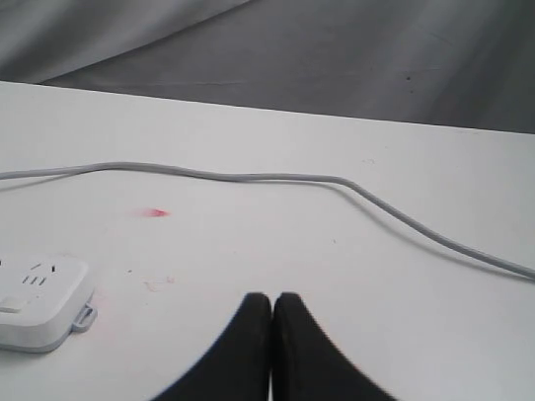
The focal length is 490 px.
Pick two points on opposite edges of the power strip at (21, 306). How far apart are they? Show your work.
True span ≈ 7.1 cm
Edge pixels: (19, 350), (25, 255)
Span in pixels = √((25 - 19)² + (350 - 255)²) = 95 px
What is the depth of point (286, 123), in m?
0.669
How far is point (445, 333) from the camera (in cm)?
36.1
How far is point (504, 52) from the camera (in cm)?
112.3
